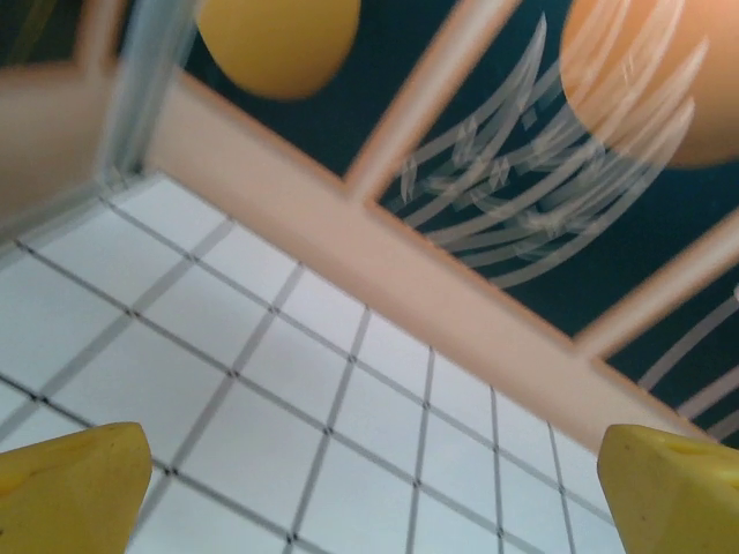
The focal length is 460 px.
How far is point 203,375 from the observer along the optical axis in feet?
1.253

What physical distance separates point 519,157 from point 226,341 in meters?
0.346

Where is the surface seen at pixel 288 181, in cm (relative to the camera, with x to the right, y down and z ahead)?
(-9.2, -11.4, 53.3)

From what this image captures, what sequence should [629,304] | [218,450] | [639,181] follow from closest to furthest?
[218,450], [639,181], [629,304]

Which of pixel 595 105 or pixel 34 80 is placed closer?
pixel 34 80

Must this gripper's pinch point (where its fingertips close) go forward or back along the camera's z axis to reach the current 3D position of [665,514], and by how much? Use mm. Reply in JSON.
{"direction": "back", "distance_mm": 19}

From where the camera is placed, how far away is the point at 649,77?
1.369 feet

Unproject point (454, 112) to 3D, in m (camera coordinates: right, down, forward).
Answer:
(0.089, -0.171, 0.465)

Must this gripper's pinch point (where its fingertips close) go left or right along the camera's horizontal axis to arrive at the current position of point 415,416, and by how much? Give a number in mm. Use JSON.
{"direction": "right", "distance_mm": 50}

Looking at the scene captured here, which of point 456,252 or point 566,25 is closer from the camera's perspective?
point 566,25

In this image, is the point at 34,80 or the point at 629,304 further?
the point at 629,304

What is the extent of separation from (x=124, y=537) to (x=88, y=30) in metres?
0.443

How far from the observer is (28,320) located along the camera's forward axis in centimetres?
33.3

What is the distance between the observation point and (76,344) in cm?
34.0

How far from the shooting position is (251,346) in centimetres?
43.1

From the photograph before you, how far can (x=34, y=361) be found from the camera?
0.315 metres

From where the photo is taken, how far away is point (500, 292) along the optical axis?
556 millimetres

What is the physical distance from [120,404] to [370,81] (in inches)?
14.63

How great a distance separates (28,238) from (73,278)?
0.054 meters

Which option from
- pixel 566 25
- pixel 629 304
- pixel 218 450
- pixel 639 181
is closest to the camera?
pixel 218 450

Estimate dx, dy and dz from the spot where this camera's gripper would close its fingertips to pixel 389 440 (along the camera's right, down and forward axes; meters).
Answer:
(0.020, 0.122, 0.351)

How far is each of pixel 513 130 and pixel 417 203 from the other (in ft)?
0.415

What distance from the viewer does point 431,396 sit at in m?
0.525

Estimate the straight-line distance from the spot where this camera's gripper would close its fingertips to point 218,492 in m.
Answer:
0.279

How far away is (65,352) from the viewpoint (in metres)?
0.332

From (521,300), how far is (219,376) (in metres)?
0.361

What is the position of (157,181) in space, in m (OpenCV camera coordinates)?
(-0.242, -0.113, 0.523)
